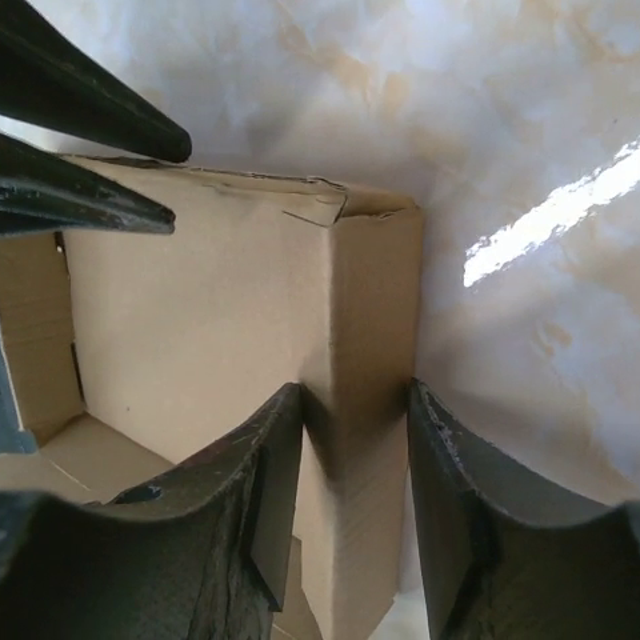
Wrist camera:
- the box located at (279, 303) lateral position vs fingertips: 2.6 centimetres to the left.
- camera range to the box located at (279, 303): 17.1 centimetres.
